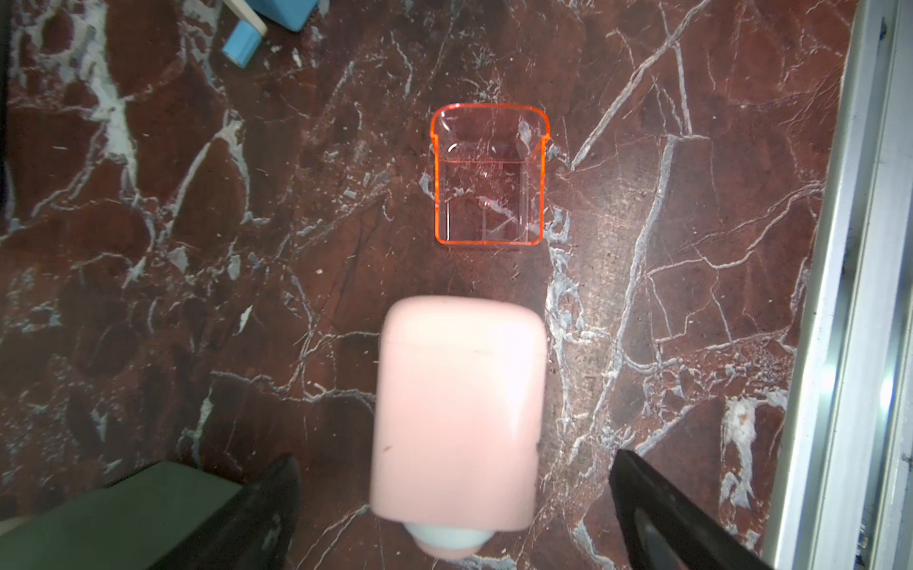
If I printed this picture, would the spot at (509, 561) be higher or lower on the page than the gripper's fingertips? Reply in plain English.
In the picture, the spot at (509, 561) appears lower than the gripper's fingertips.
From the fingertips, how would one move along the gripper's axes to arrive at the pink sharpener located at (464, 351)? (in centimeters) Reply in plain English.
Looks like 0.2 cm to the right, 2.7 cm up and 1.5 cm forward.
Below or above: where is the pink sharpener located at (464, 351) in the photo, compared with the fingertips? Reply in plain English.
In the photo, the pink sharpener located at (464, 351) is above the fingertips.
